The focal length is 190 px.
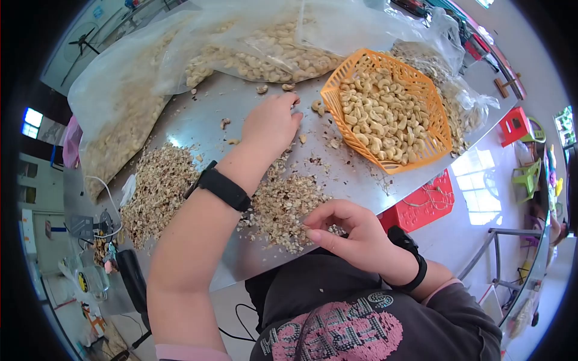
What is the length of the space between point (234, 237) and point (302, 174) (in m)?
0.154

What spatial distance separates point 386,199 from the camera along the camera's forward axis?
29.8 centimetres

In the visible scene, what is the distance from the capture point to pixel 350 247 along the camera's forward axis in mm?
188

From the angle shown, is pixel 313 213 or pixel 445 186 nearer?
pixel 313 213

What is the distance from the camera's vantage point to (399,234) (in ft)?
0.854

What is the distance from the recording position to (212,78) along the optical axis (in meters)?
0.321

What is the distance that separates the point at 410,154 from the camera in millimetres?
281

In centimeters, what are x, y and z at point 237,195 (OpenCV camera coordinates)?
(-6.6, 0.5, 18.8)

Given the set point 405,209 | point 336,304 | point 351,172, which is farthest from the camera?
point 405,209

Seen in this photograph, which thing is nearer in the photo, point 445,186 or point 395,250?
point 395,250

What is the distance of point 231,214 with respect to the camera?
193mm

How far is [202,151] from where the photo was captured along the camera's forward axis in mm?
301

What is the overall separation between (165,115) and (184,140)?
105 millimetres

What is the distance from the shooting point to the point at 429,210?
1.655ft

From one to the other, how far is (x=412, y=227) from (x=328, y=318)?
45.6cm

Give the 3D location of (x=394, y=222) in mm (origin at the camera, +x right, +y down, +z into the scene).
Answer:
(295, 98, 524)

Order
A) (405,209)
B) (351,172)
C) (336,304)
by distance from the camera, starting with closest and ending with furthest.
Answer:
(336,304)
(351,172)
(405,209)

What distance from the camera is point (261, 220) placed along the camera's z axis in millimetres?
289

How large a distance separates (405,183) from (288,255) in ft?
0.790

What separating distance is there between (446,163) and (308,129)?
0.305 m

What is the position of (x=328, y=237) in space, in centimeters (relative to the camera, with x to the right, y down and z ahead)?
(3.0, 5.0, 19.3)

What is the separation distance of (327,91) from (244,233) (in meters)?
0.264
